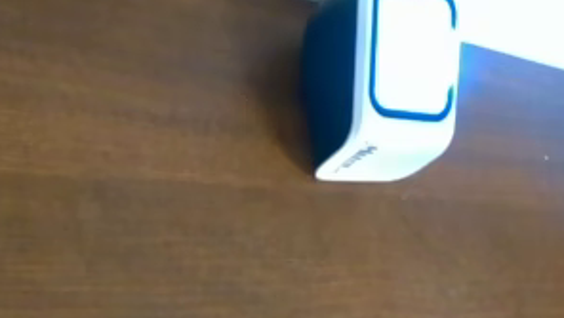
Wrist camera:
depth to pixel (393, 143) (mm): 391
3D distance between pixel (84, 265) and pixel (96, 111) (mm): 88
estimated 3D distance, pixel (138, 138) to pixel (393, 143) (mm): 156
